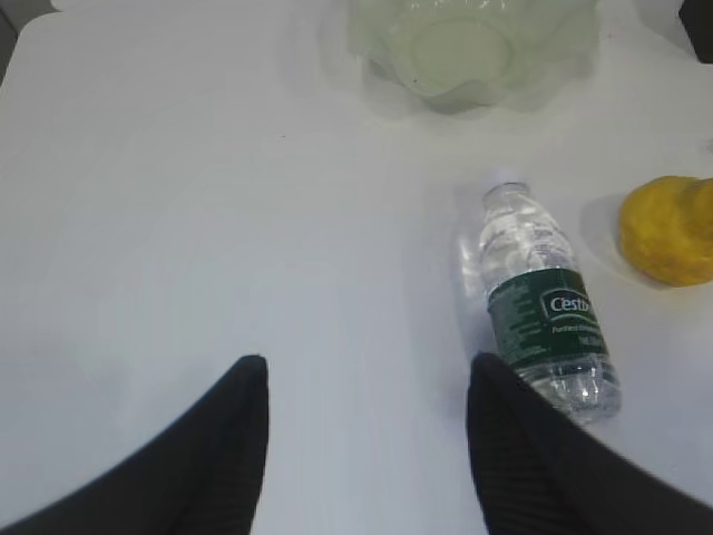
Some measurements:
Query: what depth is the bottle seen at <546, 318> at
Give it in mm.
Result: 319
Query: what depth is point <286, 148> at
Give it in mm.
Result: 465
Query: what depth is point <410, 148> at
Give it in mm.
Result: 458
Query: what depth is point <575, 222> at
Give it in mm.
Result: 415
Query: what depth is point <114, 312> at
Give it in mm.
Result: 397
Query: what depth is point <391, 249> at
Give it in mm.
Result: 412
